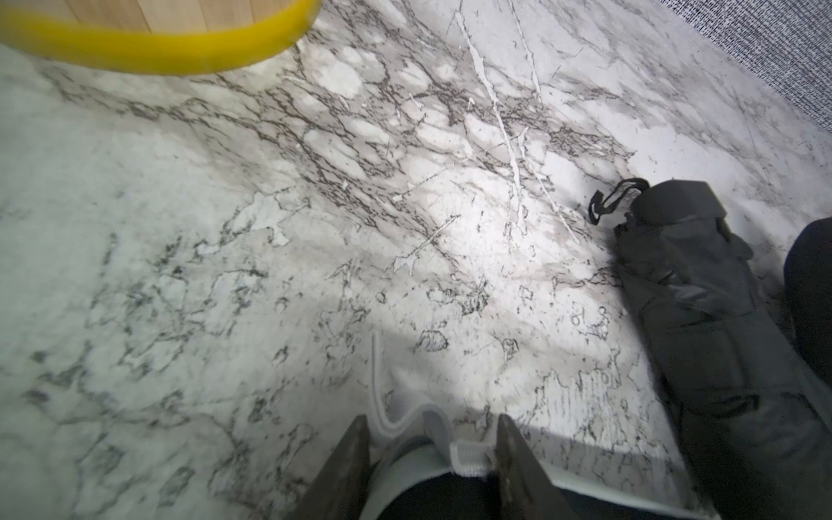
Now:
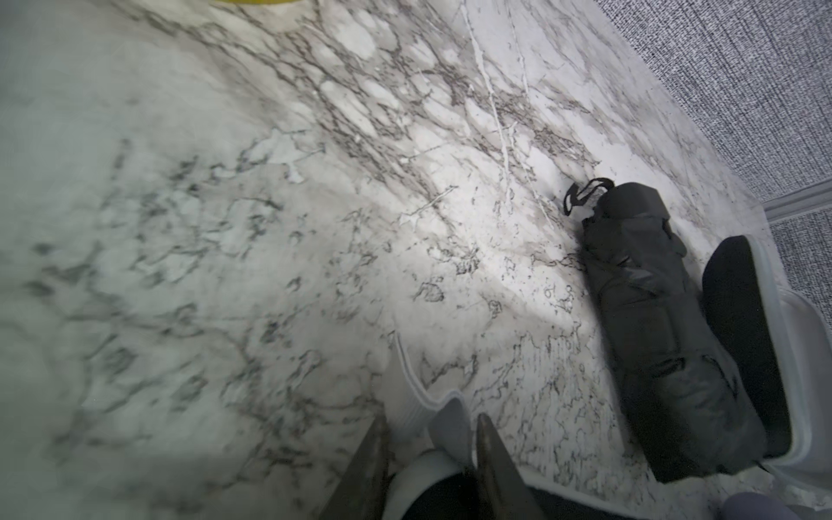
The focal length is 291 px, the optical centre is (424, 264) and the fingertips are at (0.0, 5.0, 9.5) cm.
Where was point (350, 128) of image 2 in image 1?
[336, 175]
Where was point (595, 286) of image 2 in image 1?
[635, 304]
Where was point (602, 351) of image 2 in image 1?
[650, 381]
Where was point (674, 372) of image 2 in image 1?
[745, 412]
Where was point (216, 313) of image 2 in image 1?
[202, 397]
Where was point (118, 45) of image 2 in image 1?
[105, 142]
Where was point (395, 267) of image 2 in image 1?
[391, 319]
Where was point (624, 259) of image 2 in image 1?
[667, 274]
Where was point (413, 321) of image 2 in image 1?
[413, 376]
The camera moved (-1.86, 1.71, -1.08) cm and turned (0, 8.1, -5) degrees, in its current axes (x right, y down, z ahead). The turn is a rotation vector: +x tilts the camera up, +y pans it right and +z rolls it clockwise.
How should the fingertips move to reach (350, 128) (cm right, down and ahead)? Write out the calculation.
Same point in image 1: (336, 175)
Lens distortion: small
With the camera's turn undone = (336, 175) rotated by (0, -8.1, 5) degrees = (298, 161)
Parallax in x = 298 − 350 = -52 px
Pixels from centre = 298 − 424 = -126 px
Depth = (focal length × move right − pixels from centre × move ahead) ÷ parallax = (291 × (-1.86) − (-126) × (-1.08)) ÷ (-52) = (-541.26 − 136.08) ÷ (-52) = -677.34 ÷ (-52) = 13.0 cm
Right of the camera ≈ -3.3 cm
Down from the camera ≈ -5.7 cm
From the fingertips = (right, down, depth) − fingertips = (-3.3, -5.7, 13.0) − (0.0, 5.0, 9.5) = (-3.3, -10.7, 3.5) cm
If I closed now, would that point be between the fingertips? no
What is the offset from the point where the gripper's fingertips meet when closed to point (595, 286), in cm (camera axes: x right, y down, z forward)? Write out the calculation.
Same point in image 1: (635, 304)
Lens distortion: small
With the camera's turn undone = (635, 304) rotated by (0, -8.1, 5) degrees = (574, 316)
Parallax in y = 316 − 286 = 30 px
Pixels from centre = 316 − 264 = 52 px
Depth = (focal length × move down − pixels from centre × move ahead) ÷ parallax = (291 × 1.71 − 52 × (-1.08)) ÷ 30 = (497.61 − (-56.16)) ÷ 30 = 553.77 ÷ 30 = 18.5 cm
Right of the camera = (x − centre x) × depth ÷ focal length = (595 − 424) × 18.5 ÷ 291 = 10.9 cm
Down from the camera = (y − centre y) × depth ÷ focal length = (286 − 264) × 18.5 ÷ 291 = 1.4 cm
From the fingertips = (right, down, depth) − fingertips = (10.9, 1.4, 18.5) − (0.0, 5.0, 9.5) = (10.9, -3.6, 9.0) cm
If I closed now, would that point be between the fingertips? no
